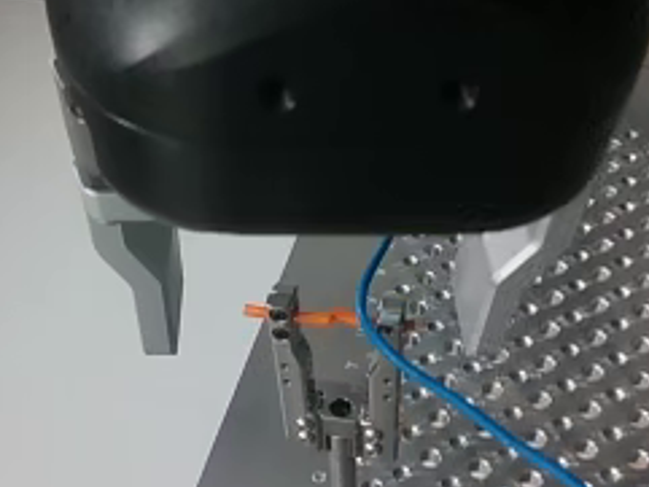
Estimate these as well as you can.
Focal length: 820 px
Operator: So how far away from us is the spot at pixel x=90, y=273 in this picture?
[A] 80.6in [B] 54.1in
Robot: [B]
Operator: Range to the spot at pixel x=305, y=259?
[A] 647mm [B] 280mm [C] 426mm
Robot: [C]
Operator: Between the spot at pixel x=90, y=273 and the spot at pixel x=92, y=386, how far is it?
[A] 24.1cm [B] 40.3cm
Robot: [A]
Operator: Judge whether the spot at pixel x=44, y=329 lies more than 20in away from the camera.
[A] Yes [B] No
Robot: [A]
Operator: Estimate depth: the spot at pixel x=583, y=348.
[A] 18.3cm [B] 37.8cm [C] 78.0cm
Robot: [B]
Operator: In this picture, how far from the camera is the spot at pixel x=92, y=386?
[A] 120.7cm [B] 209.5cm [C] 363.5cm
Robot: [A]
